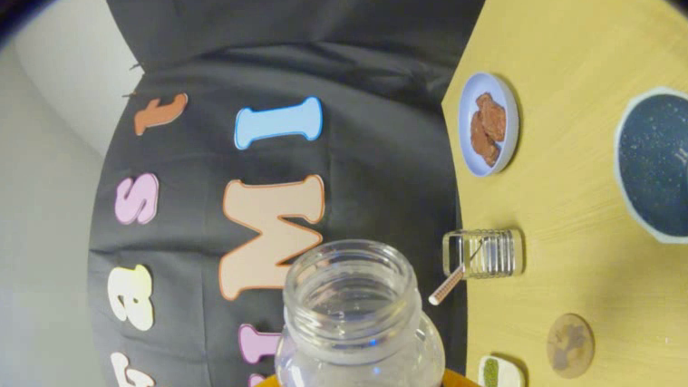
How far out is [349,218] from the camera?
2.693ft

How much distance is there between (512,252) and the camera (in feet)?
1.188

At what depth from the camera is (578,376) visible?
0.576 feet

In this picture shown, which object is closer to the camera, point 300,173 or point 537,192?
point 537,192

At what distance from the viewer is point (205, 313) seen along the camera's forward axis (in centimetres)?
77.0

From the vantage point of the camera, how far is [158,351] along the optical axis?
2.421ft

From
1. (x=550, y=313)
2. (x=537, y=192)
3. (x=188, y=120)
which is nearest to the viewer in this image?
(x=550, y=313)

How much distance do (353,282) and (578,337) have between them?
11.60 inches

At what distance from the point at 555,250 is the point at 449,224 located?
488 millimetres

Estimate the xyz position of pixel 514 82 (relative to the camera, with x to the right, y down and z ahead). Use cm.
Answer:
(26.6, -22.9, 40.1)

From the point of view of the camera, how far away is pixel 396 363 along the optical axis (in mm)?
77

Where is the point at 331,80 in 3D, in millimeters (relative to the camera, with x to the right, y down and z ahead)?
(-54, -488, 1034)

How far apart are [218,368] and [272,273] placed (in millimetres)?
398

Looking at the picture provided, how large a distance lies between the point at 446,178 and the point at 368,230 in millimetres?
283

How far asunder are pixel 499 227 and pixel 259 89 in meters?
1.047

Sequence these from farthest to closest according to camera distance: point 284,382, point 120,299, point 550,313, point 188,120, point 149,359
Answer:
point 188,120, point 120,299, point 149,359, point 550,313, point 284,382

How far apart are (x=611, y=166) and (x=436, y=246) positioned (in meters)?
0.591

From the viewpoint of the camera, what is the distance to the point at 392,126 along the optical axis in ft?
2.987

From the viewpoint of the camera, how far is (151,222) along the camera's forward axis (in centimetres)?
92.5

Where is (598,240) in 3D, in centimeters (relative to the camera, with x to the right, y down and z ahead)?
(25.2, 3.7, 21.3)

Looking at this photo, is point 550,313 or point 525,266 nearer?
point 550,313

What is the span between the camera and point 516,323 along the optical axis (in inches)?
13.43

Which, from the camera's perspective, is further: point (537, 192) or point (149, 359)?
point (149, 359)
